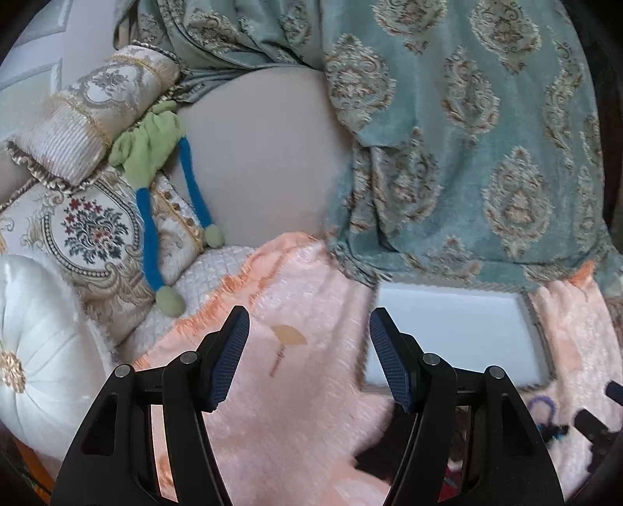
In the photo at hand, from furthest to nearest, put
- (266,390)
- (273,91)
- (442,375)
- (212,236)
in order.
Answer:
(212,236) > (273,91) > (266,390) > (442,375)

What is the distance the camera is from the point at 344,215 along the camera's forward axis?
506mm

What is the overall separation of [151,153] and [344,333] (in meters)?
0.68

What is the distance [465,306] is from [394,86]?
482 mm

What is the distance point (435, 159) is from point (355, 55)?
29.7cm

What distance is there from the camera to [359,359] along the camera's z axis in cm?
31.8

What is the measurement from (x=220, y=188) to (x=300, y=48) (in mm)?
484

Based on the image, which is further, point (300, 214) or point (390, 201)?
point (300, 214)

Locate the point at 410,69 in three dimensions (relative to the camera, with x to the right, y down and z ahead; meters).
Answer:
(0.226, -0.412, 0.380)

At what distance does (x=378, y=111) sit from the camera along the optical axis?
1.372 ft

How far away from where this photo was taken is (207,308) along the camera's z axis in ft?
1.39

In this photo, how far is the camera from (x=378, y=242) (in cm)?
52.2

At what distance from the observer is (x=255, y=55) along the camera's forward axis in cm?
50.8

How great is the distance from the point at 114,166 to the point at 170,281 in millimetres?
372

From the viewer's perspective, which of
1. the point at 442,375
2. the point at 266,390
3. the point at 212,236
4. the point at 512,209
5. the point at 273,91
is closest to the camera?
the point at 442,375

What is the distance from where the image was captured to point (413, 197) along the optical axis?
48.3 centimetres

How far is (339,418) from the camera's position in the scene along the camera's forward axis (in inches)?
9.52

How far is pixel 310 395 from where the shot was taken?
272 mm

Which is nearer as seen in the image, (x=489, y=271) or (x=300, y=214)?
(x=489, y=271)

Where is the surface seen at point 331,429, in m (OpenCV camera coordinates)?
(0.028, 0.206, 0.228)

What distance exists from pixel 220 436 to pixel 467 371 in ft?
1.00

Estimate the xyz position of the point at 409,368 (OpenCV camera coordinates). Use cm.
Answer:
(3.4, 3.8, 7.0)
